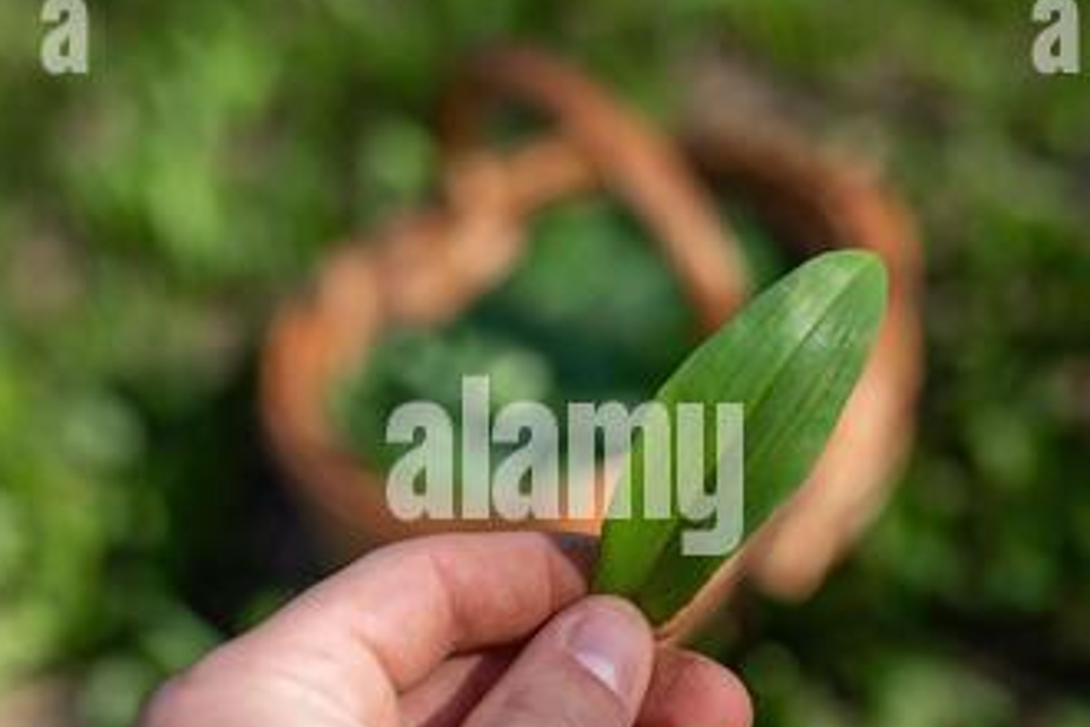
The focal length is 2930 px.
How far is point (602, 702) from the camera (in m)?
0.94
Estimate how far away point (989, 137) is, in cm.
180.8
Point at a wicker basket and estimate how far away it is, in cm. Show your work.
Location: (691, 249)
Edges: (302, 295), (916, 302)
Apparent size = √((916 − 302)² + (302 − 295)²) = 614 px
True size ≈ 33.0 cm
Depth = focal length × true size ÷ apparent size = 2930 × 33.0 ÷ 614 = 157.5 cm
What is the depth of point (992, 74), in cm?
184.5
